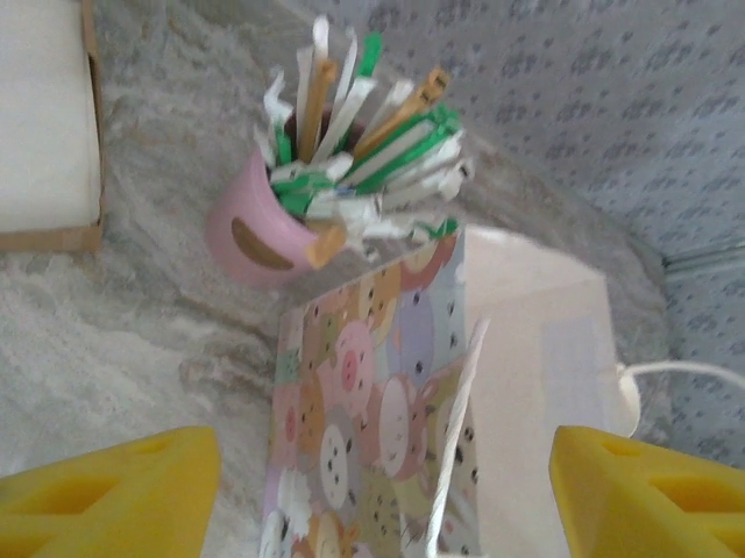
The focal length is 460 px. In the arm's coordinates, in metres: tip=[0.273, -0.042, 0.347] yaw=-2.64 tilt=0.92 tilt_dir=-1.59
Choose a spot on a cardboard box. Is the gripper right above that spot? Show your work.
Cardboard box: pixel (41, 129)
Spot straight below the gripper: (154, 431)
Offset right in the image ≈ -0.115 m
Offset up in the image ≈ 0.221 m
Image right, in the arm's axes = (cos(yaw), sin(yaw)) = (cos(-2.64), sin(-2.64)) = (-0.877, -0.481)
Image up, in the arm's axes = (-sin(yaw), cos(yaw)) = (0.481, -0.877)
Move = offset right * image right + offset up * image up = -0.115 * (-0.877, -0.481) + 0.221 * (0.481, -0.877) = (0.207, -0.139) m
New position = tip + move = (0.273, -0.042) + (0.207, -0.139) = (0.480, -0.181) m
Distance to move = sqrt(0.207^2 + (-0.139)^2) = 0.249 m
Lined up (within 0.02 m)? 0.249 >= 0.02, so no
